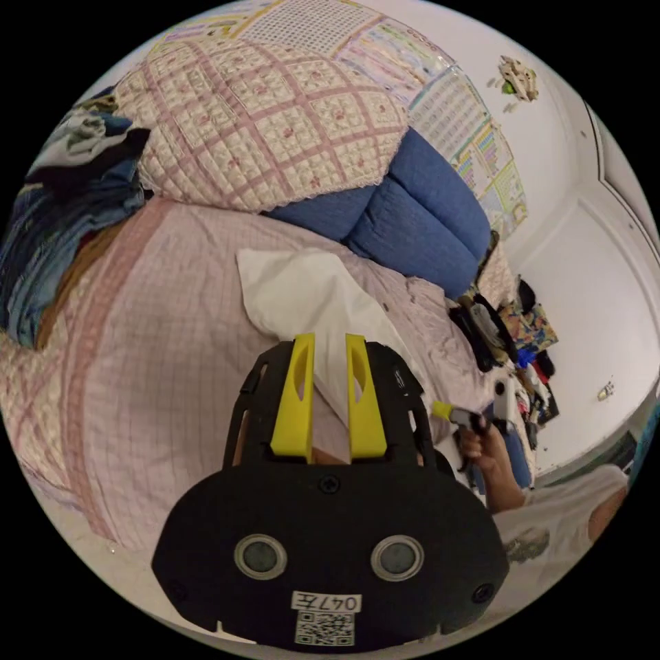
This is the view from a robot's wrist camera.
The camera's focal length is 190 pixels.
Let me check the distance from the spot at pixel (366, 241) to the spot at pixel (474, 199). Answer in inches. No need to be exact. 42 inches
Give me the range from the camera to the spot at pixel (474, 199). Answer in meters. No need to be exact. 1.02 meters
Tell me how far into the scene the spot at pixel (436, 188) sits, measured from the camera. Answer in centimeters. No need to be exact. 88 centimeters
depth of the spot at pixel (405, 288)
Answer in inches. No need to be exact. 45 inches
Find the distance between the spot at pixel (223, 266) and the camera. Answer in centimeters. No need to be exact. 48 centimeters
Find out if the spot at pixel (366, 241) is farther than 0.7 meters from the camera Yep
